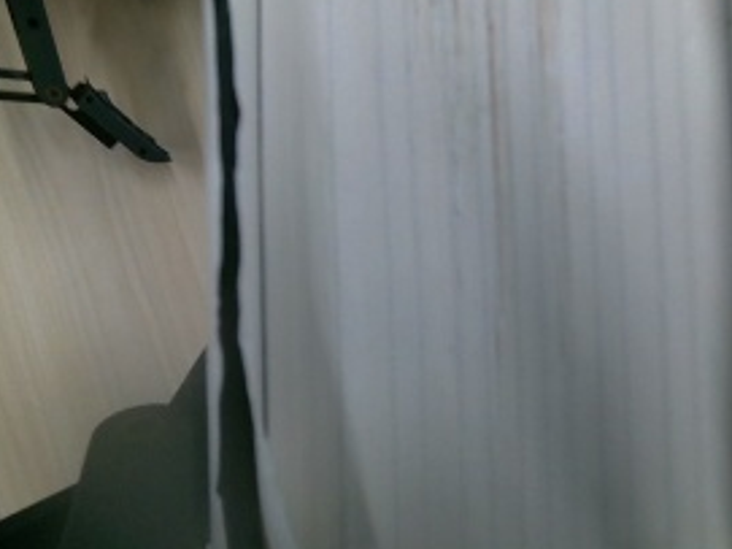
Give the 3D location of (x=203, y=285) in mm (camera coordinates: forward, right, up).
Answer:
(251, -69, -5)

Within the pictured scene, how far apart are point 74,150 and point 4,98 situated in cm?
5.1

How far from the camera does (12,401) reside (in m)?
0.247

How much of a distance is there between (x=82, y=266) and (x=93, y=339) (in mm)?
32

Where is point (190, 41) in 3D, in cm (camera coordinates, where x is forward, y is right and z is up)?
(26.4, -7.8, 10.3)

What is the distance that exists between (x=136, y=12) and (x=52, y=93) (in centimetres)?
7.5

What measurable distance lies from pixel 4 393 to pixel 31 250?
6.1 centimetres

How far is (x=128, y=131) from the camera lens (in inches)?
9.02

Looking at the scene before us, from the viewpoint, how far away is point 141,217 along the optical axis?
0.255m

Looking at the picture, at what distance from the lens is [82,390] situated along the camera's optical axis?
24.7cm

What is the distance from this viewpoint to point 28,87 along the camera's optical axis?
9.57 inches

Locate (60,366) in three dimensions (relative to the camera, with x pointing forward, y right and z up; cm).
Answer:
(24.9, -12.8, -3.9)

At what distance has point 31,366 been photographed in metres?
0.249

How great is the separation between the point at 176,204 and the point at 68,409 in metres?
0.097

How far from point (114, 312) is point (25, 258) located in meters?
0.046

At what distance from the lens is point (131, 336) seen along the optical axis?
25.0 cm

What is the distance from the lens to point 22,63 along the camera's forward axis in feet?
0.865

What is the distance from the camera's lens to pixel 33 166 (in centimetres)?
25.9
